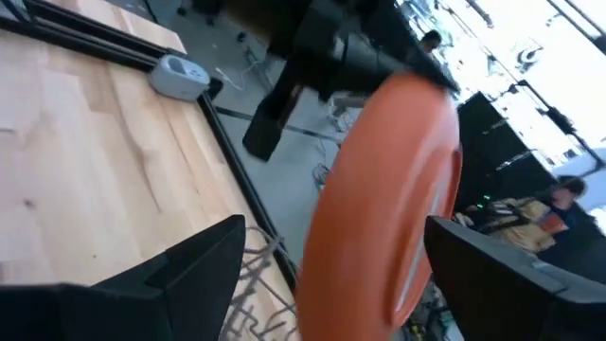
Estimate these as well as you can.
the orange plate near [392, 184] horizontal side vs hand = Right
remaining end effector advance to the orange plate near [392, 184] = 1 inch
